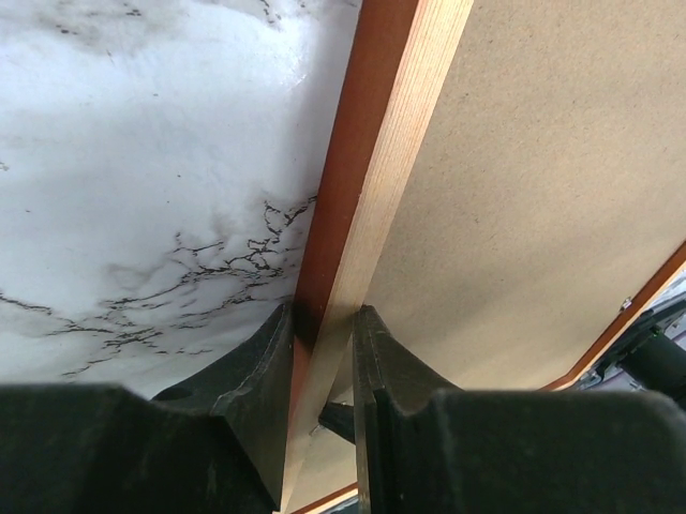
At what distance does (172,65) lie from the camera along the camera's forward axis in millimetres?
83

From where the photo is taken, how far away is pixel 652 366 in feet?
1.55

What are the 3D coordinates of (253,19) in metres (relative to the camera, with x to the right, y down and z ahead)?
(-0.019, -0.049, 0.085)

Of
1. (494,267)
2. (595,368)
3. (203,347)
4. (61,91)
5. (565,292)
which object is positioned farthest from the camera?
(595,368)

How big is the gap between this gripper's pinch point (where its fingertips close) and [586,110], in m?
0.12

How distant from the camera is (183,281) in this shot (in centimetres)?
12.0

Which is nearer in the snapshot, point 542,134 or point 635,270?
point 542,134

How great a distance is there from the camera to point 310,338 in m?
0.14

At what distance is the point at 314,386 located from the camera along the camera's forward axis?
0.16 m

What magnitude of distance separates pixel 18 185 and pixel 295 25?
0.07 metres

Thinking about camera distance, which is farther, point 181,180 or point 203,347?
point 203,347

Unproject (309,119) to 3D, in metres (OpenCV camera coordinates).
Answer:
(-0.009, -0.036, 0.106)

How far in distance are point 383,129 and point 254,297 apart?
71 mm

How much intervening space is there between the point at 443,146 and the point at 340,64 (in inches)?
1.59

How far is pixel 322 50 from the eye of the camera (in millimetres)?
96

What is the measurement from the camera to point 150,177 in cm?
9.5

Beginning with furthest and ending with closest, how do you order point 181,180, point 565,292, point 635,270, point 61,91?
point 635,270
point 565,292
point 181,180
point 61,91

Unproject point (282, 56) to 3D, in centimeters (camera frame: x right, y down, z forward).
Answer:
(-1.4, -4.6, 9.2)

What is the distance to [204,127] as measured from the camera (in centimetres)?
9.4

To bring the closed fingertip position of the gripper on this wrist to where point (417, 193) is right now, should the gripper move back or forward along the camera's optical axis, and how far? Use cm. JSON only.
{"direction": "back", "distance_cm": 1.8}

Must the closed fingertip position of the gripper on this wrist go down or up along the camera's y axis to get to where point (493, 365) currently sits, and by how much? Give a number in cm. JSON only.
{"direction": "down", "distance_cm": 5.2}

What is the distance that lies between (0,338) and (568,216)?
0.22 m

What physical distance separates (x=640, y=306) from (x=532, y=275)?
0.692 feet

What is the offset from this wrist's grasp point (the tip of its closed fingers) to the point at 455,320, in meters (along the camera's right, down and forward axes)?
(0.060, 0.010, 0.056)

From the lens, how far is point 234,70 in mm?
89

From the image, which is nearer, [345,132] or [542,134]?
[345,132]

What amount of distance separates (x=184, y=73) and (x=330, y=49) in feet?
0.11
